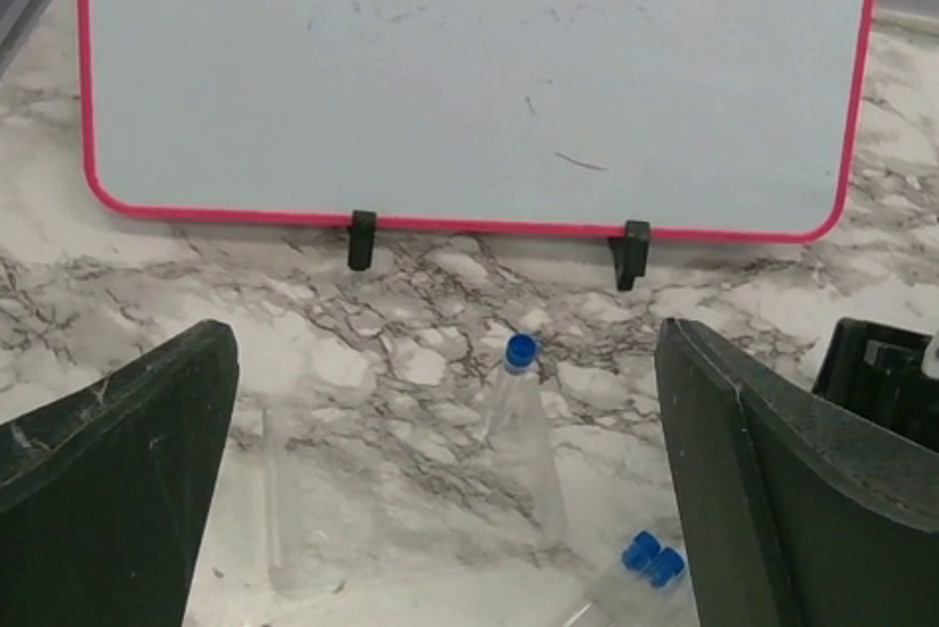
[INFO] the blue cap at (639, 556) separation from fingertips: 30.0 centimetres
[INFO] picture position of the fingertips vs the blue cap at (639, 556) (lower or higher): higher
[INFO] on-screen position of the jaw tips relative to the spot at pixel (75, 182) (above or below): below
